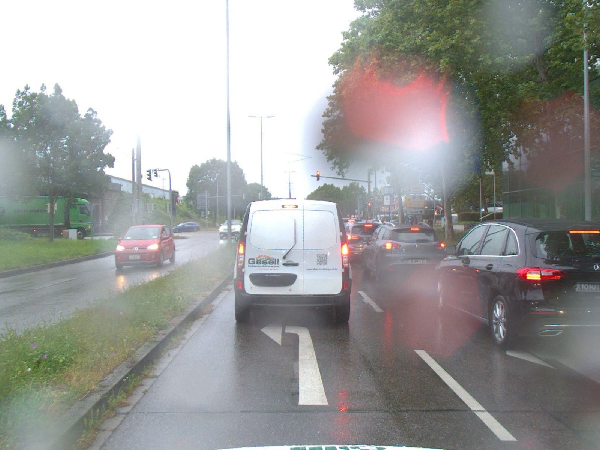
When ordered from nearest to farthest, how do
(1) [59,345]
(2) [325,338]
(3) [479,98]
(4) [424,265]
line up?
(1) [59,345] < (2) [325,338] < (4) [424,265] < (3) [479,98]

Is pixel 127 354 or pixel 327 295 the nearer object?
pixel 127 354

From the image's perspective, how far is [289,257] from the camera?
8.67 meters

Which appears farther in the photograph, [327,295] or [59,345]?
[327,295]

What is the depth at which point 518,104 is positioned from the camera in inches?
829

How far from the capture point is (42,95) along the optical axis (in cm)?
3467

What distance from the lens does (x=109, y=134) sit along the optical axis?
35.9 m

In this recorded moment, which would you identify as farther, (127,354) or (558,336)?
(558,336)

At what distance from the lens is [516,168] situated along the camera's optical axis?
32.0m

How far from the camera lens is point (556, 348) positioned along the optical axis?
6.58 metres

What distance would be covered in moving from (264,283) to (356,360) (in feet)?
5.47

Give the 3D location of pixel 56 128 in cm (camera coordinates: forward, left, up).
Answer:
(3423, 1372, 517)

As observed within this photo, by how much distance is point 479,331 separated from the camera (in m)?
8.42

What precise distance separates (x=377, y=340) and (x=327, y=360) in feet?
2.81

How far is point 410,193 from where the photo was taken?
1844 inches

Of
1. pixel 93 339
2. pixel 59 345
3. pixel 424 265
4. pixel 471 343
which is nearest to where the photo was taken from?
pixel 59 345

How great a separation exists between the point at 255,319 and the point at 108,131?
101 feet

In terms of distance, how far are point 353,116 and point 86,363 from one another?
33.0 m

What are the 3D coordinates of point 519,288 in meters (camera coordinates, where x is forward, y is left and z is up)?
(7.07, -2.58, -0.71)

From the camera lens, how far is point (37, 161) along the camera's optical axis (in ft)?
124

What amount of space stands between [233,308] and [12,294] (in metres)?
8.03

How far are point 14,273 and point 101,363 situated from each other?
17223mm

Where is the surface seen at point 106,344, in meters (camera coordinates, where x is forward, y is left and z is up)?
(6.29, 2.00, -1.18)
